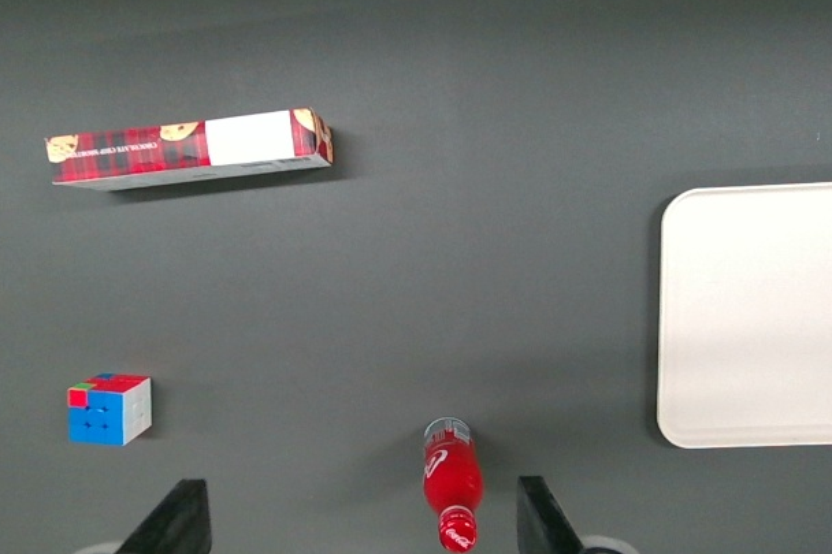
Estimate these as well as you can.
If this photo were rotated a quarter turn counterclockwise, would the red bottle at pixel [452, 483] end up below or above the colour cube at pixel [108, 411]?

Above.

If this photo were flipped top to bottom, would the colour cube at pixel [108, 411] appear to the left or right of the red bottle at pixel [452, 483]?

Left.

